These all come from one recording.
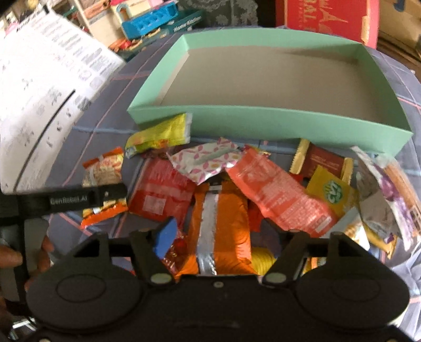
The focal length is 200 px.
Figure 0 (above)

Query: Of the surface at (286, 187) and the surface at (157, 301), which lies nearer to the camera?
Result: The surface at (157, 301)
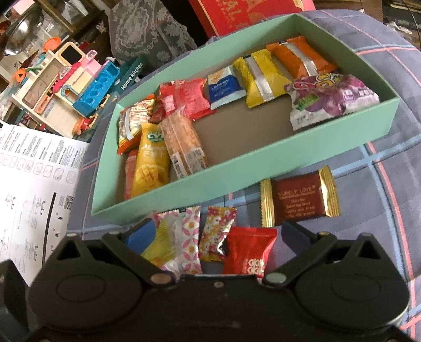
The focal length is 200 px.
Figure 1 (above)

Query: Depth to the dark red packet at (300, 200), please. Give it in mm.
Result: Around 167 millimetres
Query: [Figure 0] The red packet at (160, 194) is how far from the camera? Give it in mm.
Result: Around 223 millimetres
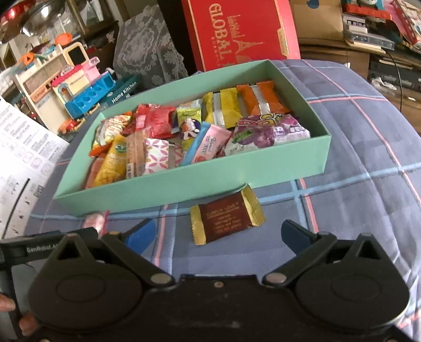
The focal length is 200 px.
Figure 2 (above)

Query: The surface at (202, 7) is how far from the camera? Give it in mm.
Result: Around 451 millimetres
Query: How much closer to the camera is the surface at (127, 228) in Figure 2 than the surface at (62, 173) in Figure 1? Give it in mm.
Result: 236 millimetres
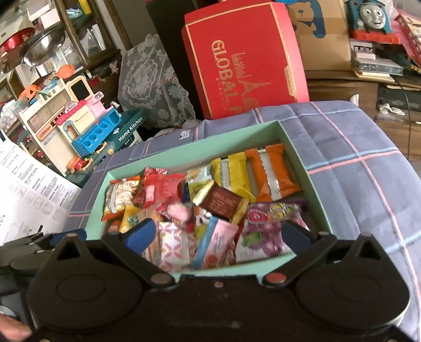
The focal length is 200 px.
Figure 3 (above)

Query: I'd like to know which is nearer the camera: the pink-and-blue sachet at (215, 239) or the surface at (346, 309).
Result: The surface at (346, 309)
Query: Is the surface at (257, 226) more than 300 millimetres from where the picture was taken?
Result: No
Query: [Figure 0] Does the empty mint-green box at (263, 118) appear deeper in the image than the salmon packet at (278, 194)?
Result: Yes
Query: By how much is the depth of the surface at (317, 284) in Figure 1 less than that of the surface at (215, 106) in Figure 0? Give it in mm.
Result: 165 millimetres
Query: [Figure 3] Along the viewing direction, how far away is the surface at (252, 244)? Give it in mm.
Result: Around 198 millimetres
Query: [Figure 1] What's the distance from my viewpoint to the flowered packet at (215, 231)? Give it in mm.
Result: Around 185 millimetres
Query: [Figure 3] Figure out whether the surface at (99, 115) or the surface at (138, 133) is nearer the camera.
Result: The surface at (99, 115)
